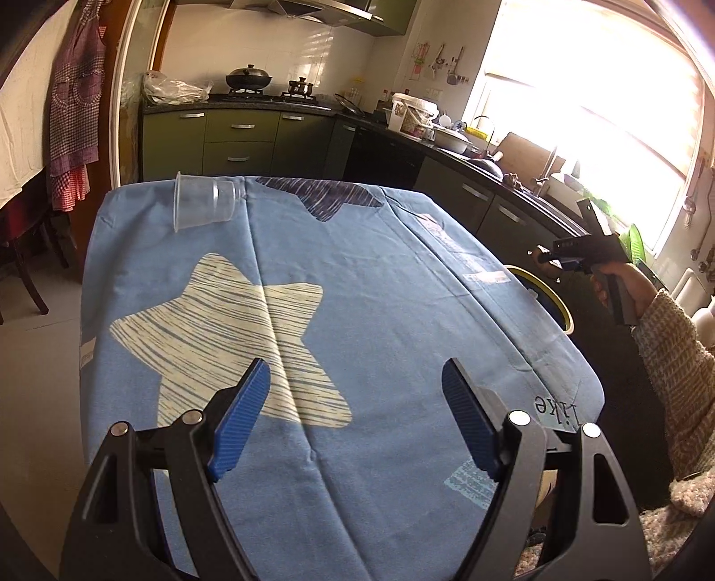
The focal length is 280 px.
- extra depth of the plastic cup at pixel x=203, y=201 over the spot at x=391, y=511 (cm): 14
- extra depth of the spot at x=455, y=69 over the spot at x=351, y=203 (cm): 85
- extra depth of the spot at x=348, y=317 over the spot at x=200, y=326 (cm): 6
- the plastic cup at pixel x=203, y=201 to the spot at x=348, y=317 dist (cm): 22
